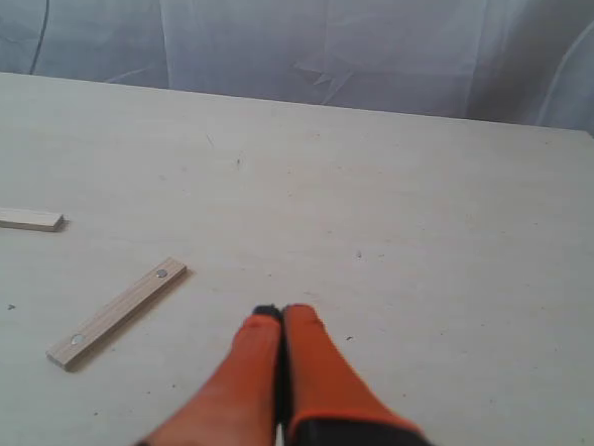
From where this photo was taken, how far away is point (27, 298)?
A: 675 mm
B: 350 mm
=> B
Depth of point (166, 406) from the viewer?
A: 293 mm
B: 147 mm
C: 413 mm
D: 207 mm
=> A
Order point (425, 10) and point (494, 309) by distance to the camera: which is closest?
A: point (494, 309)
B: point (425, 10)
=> A
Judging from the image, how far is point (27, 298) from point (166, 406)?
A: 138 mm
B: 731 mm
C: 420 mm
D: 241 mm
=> A
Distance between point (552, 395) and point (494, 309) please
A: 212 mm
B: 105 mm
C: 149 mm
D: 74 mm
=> D
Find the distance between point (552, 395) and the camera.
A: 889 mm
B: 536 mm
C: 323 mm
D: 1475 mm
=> C
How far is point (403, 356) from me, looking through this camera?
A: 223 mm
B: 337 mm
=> B
